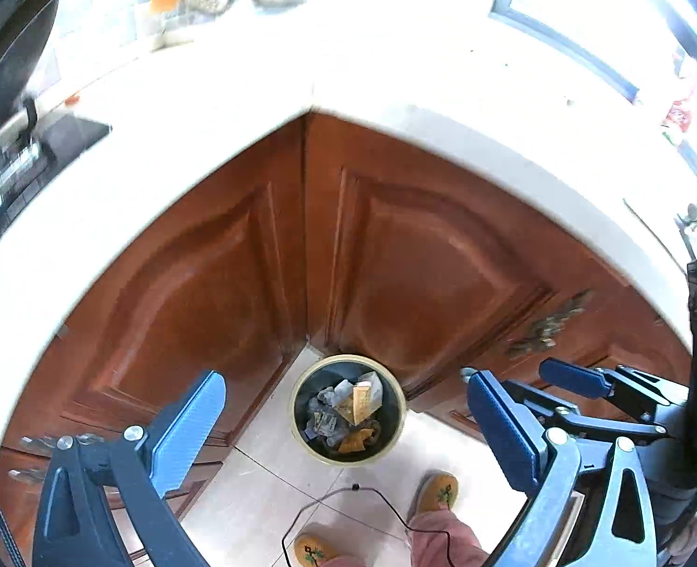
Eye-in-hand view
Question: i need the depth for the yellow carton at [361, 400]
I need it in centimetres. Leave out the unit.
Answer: 62.1

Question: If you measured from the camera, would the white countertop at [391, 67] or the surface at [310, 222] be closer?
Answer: white countertop at [391, 67]

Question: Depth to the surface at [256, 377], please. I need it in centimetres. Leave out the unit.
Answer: 55.0

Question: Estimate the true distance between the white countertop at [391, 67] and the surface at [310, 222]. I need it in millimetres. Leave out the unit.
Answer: 230

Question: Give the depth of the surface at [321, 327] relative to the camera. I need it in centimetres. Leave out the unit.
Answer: 66.4

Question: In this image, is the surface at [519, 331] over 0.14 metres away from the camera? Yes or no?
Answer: yes

